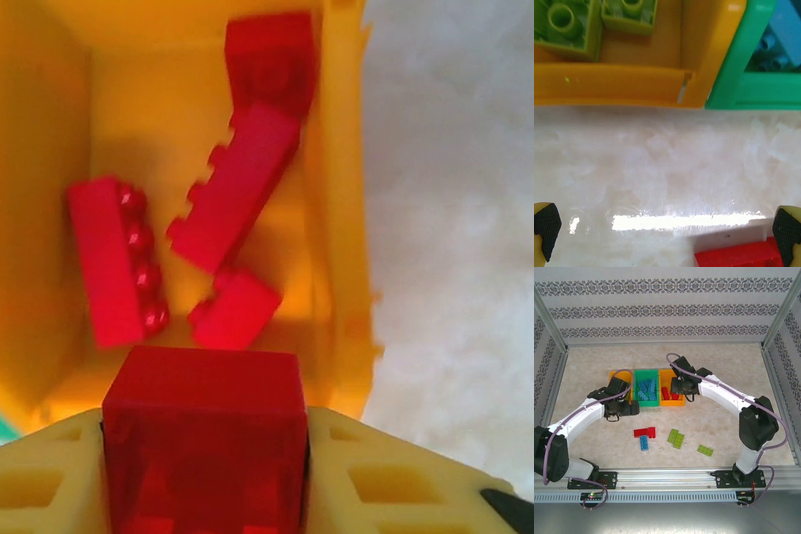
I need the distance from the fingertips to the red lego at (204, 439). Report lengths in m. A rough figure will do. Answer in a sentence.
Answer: The red lego at (204, 439) lies roughly 0.02 m from the fingertips.
